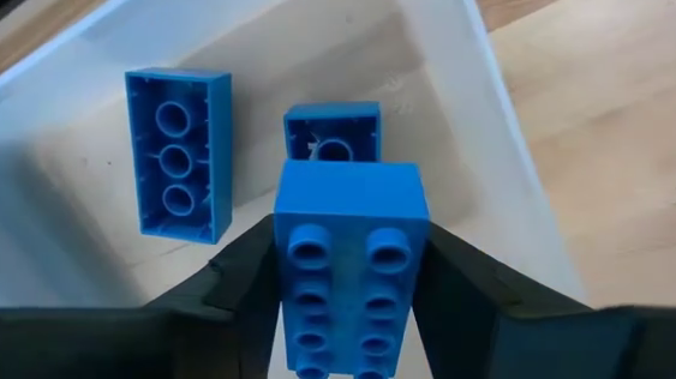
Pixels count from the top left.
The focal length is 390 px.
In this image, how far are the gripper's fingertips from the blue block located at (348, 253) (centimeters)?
2

